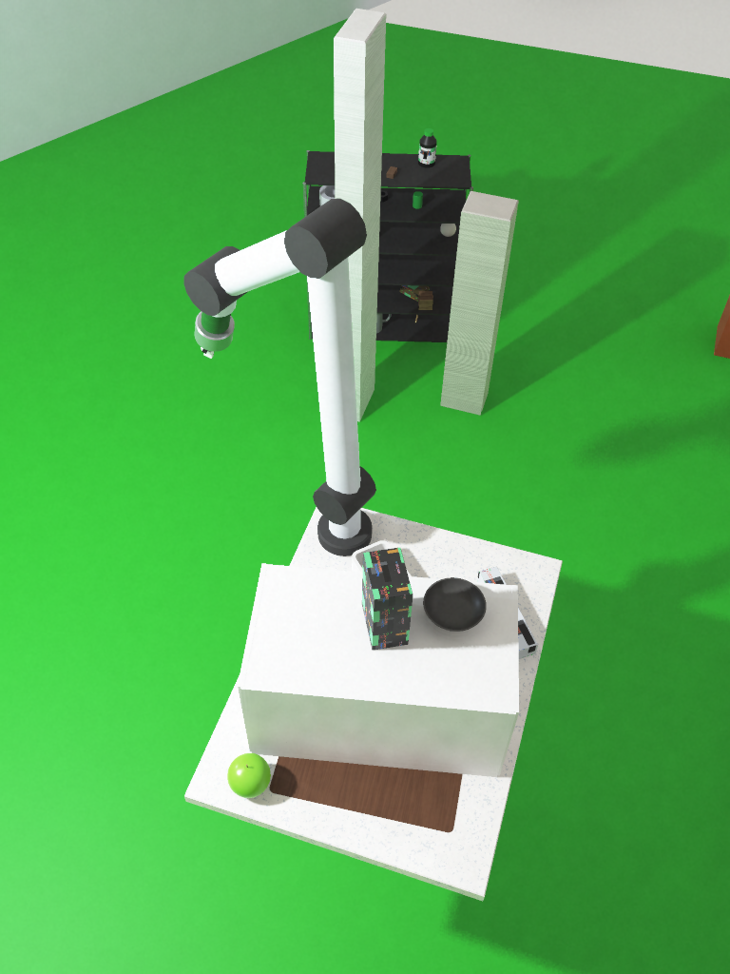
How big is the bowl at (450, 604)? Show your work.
Actual span ~ 11.3 cm
Edges: (423, 604), (486, 604)
Span in the image = 486 - 423 = 63 px
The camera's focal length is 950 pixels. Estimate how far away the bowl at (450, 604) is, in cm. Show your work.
Depth = focal length * actual span / span in the image = 950 * 11.3 / 63 = 170.4 cm
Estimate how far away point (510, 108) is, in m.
4.815
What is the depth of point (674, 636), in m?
2.850
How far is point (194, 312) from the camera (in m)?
3.770
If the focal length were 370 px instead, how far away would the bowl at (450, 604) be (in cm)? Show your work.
Depth = focal length * actual span / span in the image = 370 * 11.3 / 63 = 66.4 cm
